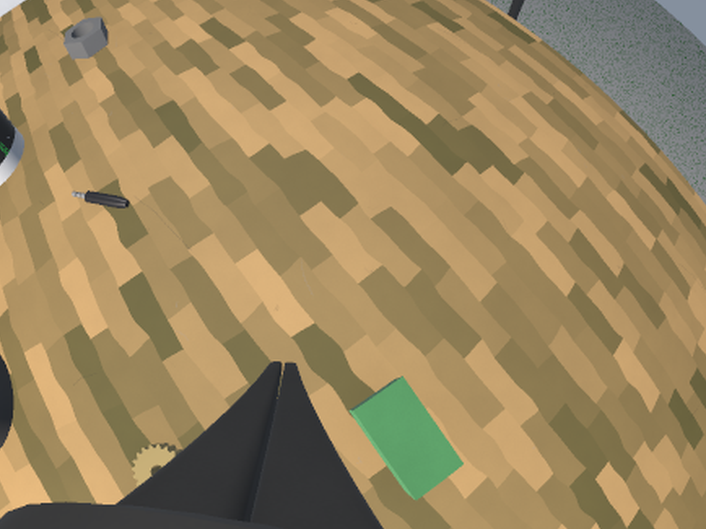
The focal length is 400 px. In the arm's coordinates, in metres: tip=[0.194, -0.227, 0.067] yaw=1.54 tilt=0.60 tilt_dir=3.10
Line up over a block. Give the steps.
Block: pixel (407, 438)
Spot straight below the gripper: (292, 380)
Offset right in the image ≈ 0.055 m
Offset up in the image ≈ -0.027 m
Image right, in the arm's axes = (cos(yaw), sin(yaw)) = (cos(1.54), sin(1.54)) = (0.031, 1.000)
Image up, in the arm's axes = (-sin(yaw), cos(yaw)) = (-1.000, 0.031)
Move = offset right × image right + offset up × image up = 0.055 × (0.031, 1.000) + (-0.027) × (-1.000, 0.031) = (0.029, 0.054) m
Target = tip + move = (0.194, -0.227) + (0.029, 0.054) = (0.223, -0.173) m
Distance to move = √(0.029² + 0.054²) = 0.061 m
Already lined up (within 0.02 m)? 0.061 ≥ 0.02, so no
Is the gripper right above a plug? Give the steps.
Plug: pixel (103, 199)
Spot straight below the gripper: (292, 380)
Offset right in the image ≈ -0.125 m
Offset up in the image ≈ 0.100 m
Image right, in the arm's axes = (cos(yaw), sin(yaw)) = (cos(1.54), sin(1.54)) = (0.031, 1.000)
Image up, in the arm's axes = (-sin(yaw), cos(yaw)) = (-1.000, 0.031)
Move = offset right × image right + offset up × image up = -0.125 × (0.031, 1.000) + 0.100 × (-1.000, 0.031) = (-0.104, -0.122) m
Target = tip + move = (0.194, -0.227) + (-0.104, -0.122) = (0.090, -0.349) m
Distance to move = √((-0.104)² + (-0.122)²) = 0.160 m
Lined up (within 0.02 m)? 0.160 ≥ 0.02, so no
